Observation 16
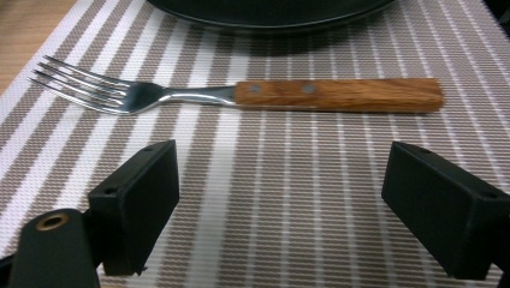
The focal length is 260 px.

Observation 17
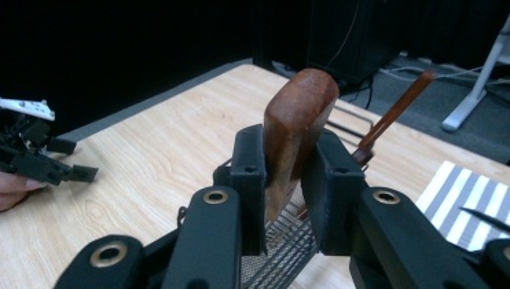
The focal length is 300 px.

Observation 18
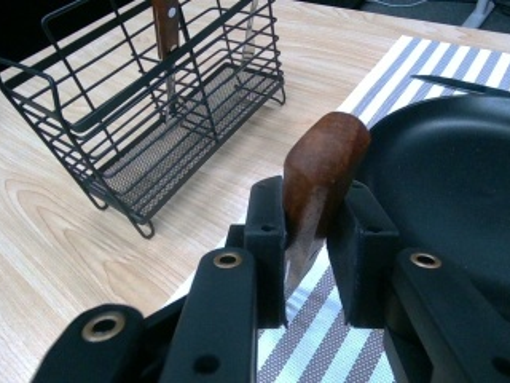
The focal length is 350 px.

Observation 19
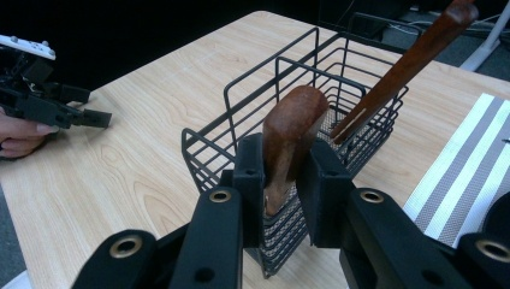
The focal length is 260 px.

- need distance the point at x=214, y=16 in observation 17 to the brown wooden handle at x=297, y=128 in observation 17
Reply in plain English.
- Taking depth into account, the point at x=214, y=16 in observation 17 and the brown wooden handle at x=297, y=128 in observation 17 are 95.1 centimeters apart.
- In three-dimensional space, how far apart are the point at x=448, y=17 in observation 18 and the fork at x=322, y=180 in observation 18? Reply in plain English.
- Measured in 3D, the distance from the point at x=448, y=17 in observation 18 to the fork at x=322, y=180 in observation 18 is 202.9 centimeters.
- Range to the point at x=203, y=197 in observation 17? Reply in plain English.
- The point at x=203, y=197 in observation 17 sits 7.1 centimeters from the camera.
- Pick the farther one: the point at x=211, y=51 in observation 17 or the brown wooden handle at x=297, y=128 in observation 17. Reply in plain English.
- Of the two, the point at x=211, y=51 in observation 17 and the brown wooden handle at x=297, y=128 in observation 17, the farther is the point at x=211, y=51 in observation 17.
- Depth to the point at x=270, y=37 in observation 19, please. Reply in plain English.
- The photo places the point at x=270, y=37 in observation 19 at a depth of 54.9 centimeters.
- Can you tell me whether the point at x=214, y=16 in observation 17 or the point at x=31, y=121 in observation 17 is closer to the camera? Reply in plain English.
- Comparing the point at x=214, y=16 in observation 17 and the point at x=31, y=121 in observation 17, the smaller distance from the camera belongs to the point at x=31, y=121 in observation 17.
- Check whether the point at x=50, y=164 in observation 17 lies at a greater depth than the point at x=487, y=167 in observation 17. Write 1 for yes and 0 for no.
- 0
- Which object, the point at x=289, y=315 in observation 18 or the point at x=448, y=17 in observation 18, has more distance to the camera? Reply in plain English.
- Between the point at x=289, y=315 in observation 18 and the point at x=448, y=17 in observation 18, the object deeper in the scene is the point at x=448, y=17 in observation 18.
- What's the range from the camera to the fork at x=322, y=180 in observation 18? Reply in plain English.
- The distance from the camera to the fork at x=322, y=180 in observation 18 is 7.4 centimeters.
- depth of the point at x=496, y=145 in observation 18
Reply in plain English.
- Measured from the camera, the point at x=496, y=145 in observation 18 is 27.8 centimeters away.
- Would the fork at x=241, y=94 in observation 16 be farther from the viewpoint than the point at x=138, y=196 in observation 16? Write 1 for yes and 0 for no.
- 1
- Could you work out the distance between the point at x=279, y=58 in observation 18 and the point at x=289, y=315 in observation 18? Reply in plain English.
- distance from the point at x=279, y=58 in observation 18 to the point at x=289, y=315 in observation 18 is roughly 33.4 centimeters
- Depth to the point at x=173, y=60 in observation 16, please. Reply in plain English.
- The distance between the lens and the point at x=173, y=60 in observation 16 is 16.6 centimeters.
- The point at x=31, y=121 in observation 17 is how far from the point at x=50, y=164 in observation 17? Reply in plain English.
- The distance separating the point at x=50, y=164 in observation 17 and the point at x=31, y=121 in observation 17 is roughly 6.1 centimeters.
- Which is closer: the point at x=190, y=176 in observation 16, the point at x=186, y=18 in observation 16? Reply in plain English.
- Comparing the point at x=190, y=176 in observation 16 with the point at x=186, y=18 in observation 16, the nearer to the camera is the point at x=190, y=176 in observation 16.
